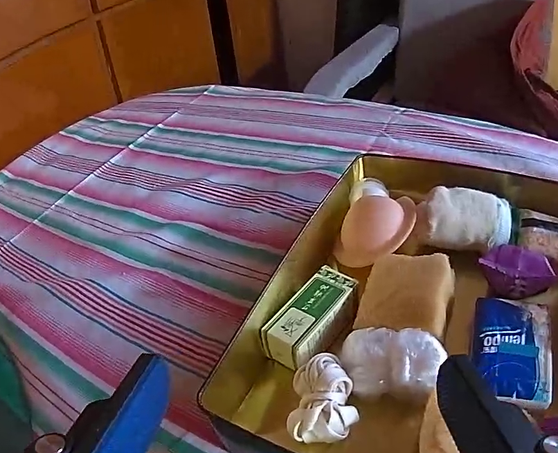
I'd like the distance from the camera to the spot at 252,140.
52.7 cm
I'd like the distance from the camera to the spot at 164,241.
39.0 cm
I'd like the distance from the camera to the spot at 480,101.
71.4 cm
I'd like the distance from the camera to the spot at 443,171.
35.0 cm
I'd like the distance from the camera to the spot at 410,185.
37.1 cm
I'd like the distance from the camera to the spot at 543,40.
73.4 cm
